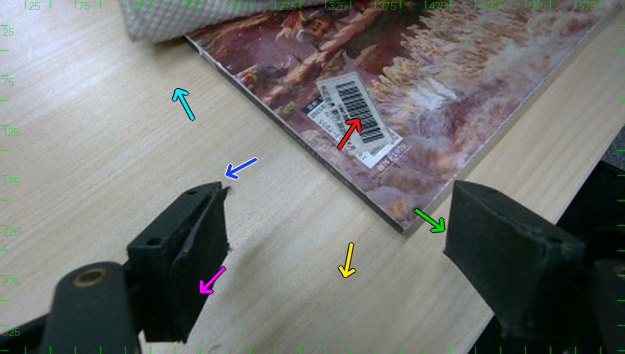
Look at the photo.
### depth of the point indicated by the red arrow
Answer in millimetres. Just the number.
133

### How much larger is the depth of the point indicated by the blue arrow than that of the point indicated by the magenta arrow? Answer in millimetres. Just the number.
54

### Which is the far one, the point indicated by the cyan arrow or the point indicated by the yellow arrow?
point indicated by the cyan arrow

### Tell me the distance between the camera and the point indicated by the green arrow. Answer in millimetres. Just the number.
118

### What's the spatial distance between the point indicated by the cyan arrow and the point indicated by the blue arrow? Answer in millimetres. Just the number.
53

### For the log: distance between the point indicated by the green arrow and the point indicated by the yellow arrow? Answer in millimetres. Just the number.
40

